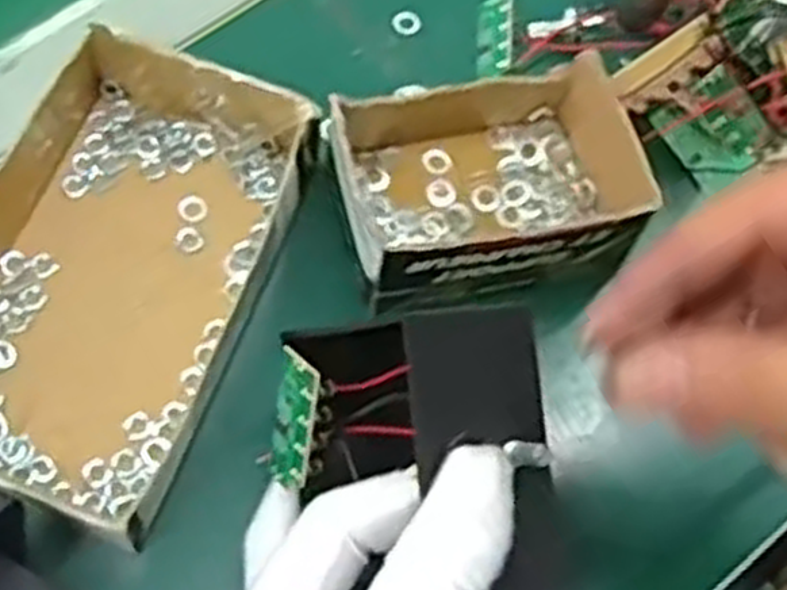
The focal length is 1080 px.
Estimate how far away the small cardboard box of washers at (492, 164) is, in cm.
41.1
